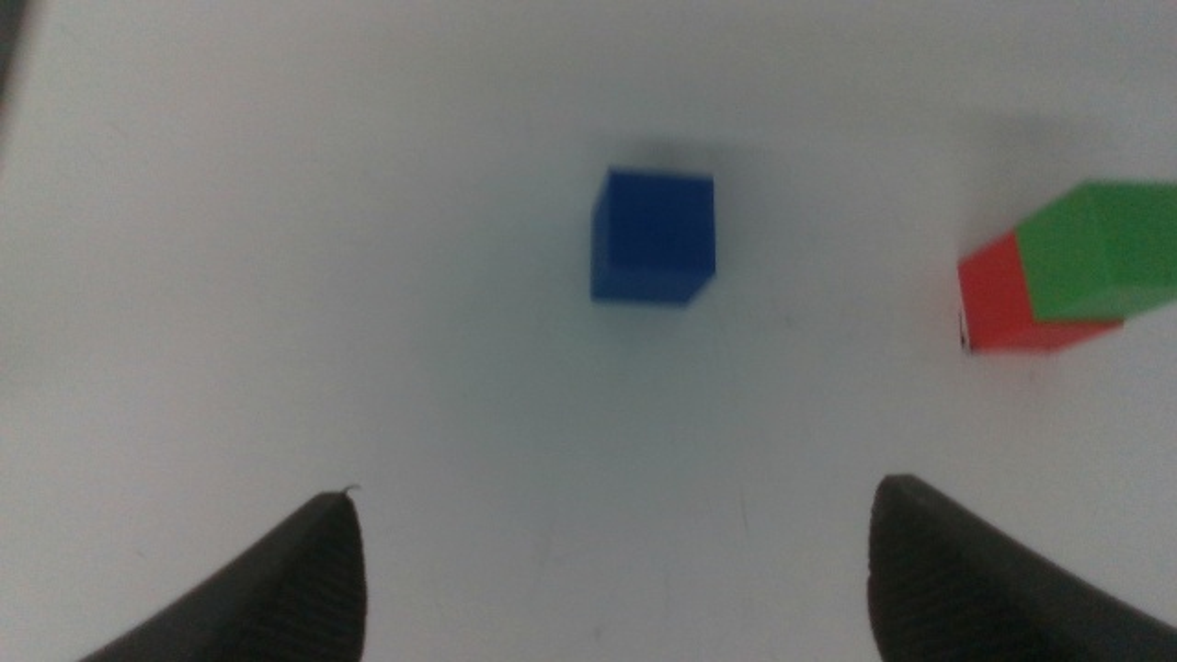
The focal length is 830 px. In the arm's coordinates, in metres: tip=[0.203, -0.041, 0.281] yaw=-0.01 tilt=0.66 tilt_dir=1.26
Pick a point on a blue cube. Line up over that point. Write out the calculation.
Blue cube: pixel (655, 234)
Where the gripper would land: (473, 555)
Offset right in the image ≈ 0.078 m
Offset up in the image ≈ 0.140 m
Image right, in the arm's axes = (cos(yaw), sin(yaw)) = (cos(-0.01), sin(-0.01)) = (1.000, -0.010)
Image up, in the arm's axes = (-sin(yaw), cos(yaw)) = (0.010, 1.000)
Move = offset right * image right + offset up * image up = 0.078 * (1.000, -0.010) + 0.140 * (0.010, 1.000) = (0.079, 0.139) m
Target = tip + move = (0.203, -0.041) + (0.079, 0.139) = (0.282, 0.098) m
Length of the move = sqrt(0.079^2 + 0.139^2) = 0.160 m
Lined up before moving (within 0.02 m)? 0.160 >= 0.02, so no
